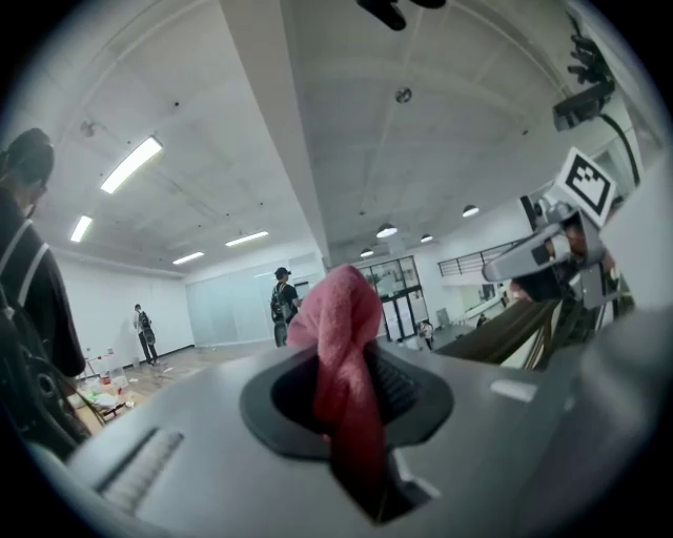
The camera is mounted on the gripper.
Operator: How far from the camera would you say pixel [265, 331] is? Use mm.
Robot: About 4319mm
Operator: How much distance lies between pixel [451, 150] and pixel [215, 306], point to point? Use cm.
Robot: About 824.0cm
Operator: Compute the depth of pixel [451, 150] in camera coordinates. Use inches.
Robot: About 115.7in
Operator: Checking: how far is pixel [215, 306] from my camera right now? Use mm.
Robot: About 4337mm
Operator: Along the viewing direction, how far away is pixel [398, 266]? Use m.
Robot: About 8.134m
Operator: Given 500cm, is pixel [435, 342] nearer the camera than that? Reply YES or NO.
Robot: NO
